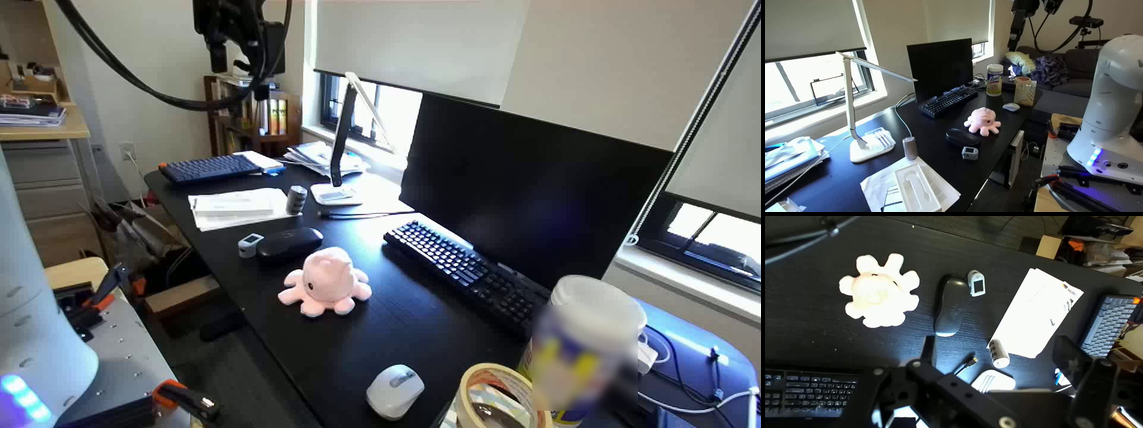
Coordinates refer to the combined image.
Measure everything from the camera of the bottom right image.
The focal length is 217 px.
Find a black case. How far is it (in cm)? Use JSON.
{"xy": [951, 307], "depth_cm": 54.9}
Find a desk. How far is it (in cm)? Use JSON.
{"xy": [824, 339], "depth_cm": 54.3}
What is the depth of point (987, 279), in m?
0.586
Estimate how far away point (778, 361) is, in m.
0.538
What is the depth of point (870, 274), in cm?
48.6
